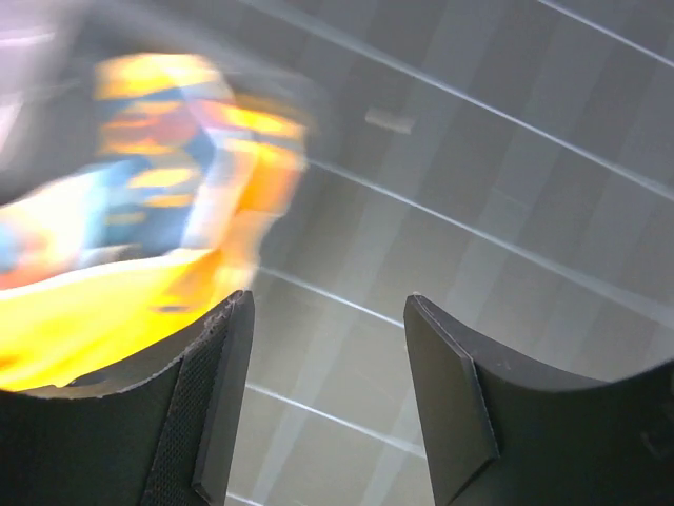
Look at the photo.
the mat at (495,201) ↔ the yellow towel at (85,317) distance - 357 millimetres
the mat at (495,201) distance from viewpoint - 384 millimetres
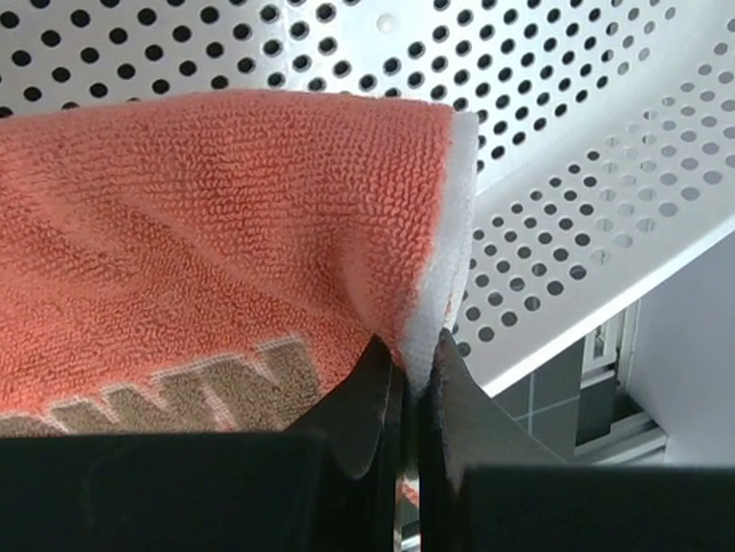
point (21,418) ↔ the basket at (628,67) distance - 276 millimetres
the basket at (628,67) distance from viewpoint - 283 millimetres
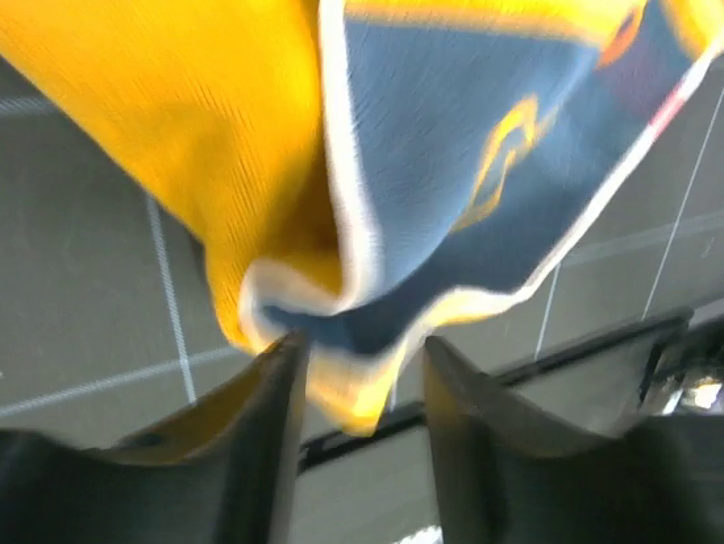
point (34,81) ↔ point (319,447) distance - 212 millimetres
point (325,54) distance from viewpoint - 169 millimetres
